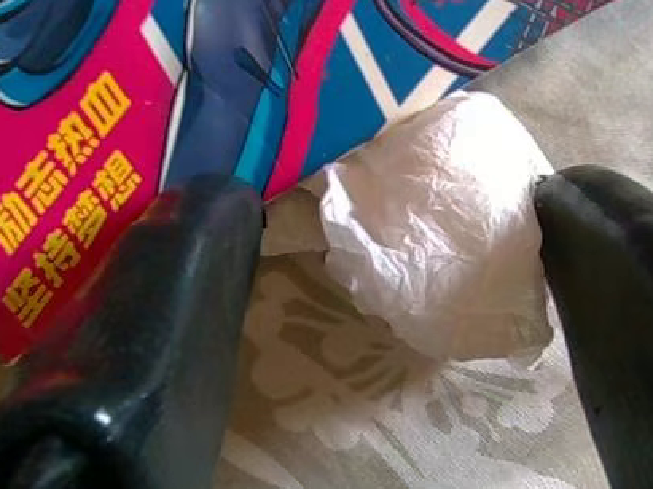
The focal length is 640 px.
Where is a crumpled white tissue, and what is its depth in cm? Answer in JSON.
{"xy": [430, 244], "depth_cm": 9.6}
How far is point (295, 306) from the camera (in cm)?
11.2
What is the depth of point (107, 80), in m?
0.094
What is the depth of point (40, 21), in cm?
8.8
